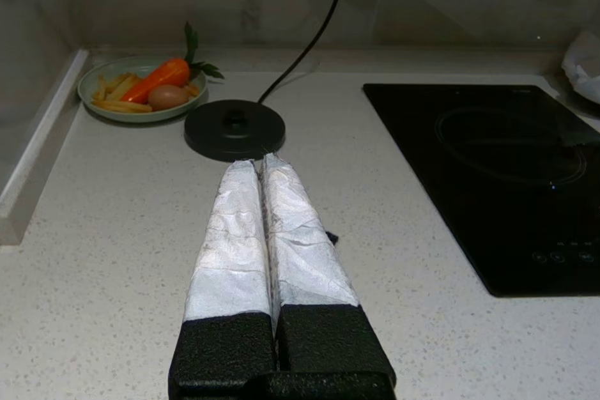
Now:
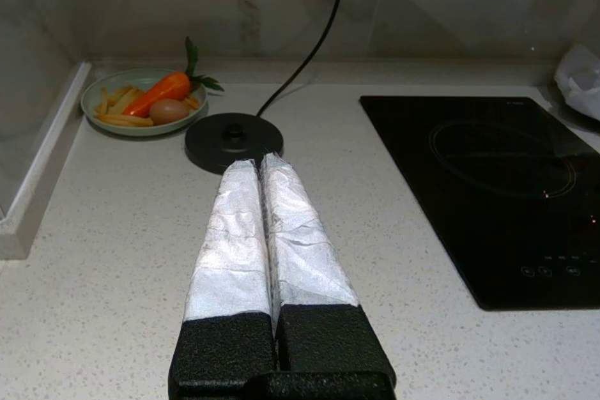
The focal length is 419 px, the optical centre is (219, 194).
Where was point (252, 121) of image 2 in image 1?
[254, 108]
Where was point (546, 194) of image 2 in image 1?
[552, 185]
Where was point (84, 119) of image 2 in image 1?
[81, 105]
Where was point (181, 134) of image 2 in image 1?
[181, 121]
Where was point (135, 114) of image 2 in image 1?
[134, 100]
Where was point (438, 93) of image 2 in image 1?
[442, 81]
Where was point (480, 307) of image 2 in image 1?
[491, 293]
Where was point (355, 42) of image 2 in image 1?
[358, 29]
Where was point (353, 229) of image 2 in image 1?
[358, 215]
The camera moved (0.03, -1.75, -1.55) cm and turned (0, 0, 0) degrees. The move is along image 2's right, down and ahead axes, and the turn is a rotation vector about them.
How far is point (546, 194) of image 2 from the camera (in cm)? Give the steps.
Match in image 1: (552, 185)
Lens distortion: small
With the camera's turn undone = (552, 185) rotated by (0, 0, 0) degrees = (552, 185)
Shift in y = 185 - 194 = -9 px, too small to triangulate
Depth by eye ≈ 54.1 cm
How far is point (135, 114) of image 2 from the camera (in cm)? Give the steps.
Match in image 1: (134, 100)
Lens distortion: small
With the camera's turn undone = (134, 100) rotated by (0, 0, 0) degrees = (134, 100)
Shift in y = 100 - 114 = -14 px
Pixels from centre = 100 - 194 = -94 px
Depth = (focal length · move down - pixels from centre · move ahead) / shift = (419 · (-1.75) - (-94) · (-1.55)) / (-14) = (-733.25 - 145.7) / (-14) = -878.95 / (-14) = 62.8 cm
